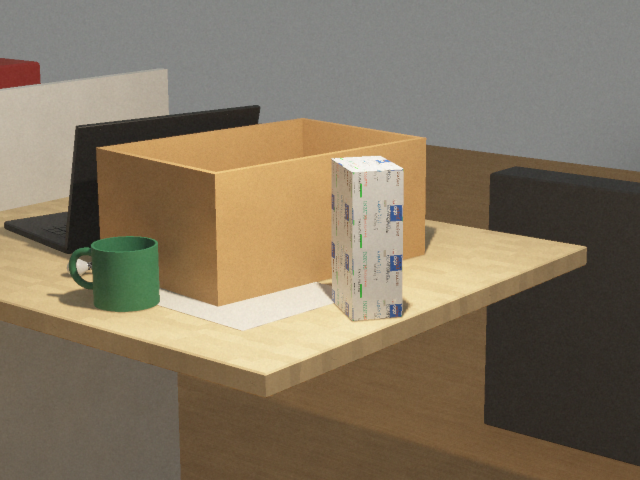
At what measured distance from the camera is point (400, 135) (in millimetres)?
1935

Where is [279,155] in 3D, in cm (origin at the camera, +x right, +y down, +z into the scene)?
(-6.2, -12.9, 206.5)

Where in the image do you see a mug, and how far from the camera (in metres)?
(121, 273), 1.671 metres

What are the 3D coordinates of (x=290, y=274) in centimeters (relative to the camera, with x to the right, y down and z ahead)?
(-3.9, 4.5, 177.7)

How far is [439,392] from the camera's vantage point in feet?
11.493

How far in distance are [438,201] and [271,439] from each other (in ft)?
8.885

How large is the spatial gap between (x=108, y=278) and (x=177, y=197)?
0.139 meters

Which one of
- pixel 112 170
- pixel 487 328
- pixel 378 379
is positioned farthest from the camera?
pixel 378 379

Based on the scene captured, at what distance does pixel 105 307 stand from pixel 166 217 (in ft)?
0.483

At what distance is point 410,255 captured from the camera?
193.1 cm

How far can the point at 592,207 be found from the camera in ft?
9.785

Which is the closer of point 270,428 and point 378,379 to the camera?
point 270,428

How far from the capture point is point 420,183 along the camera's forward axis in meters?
1.919

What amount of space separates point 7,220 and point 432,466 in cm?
126.6

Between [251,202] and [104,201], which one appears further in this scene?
[104,201]

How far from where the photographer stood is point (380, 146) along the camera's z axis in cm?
185.1

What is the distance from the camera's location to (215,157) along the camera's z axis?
6.496 feet

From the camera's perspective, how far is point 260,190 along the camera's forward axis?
5.631ft
